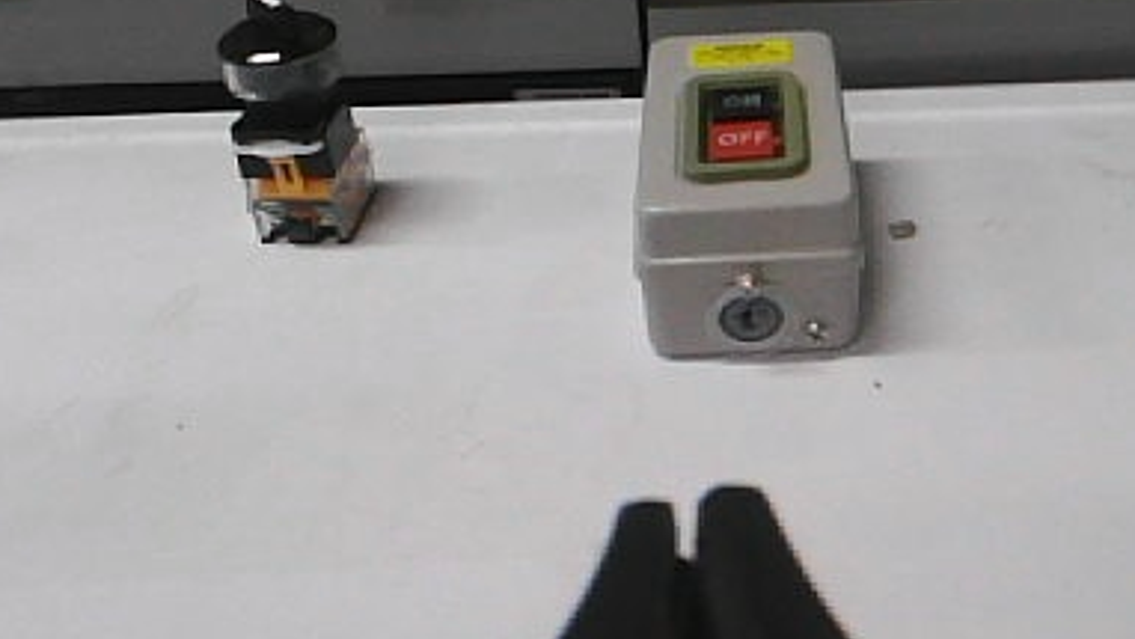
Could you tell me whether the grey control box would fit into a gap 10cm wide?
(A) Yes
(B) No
A
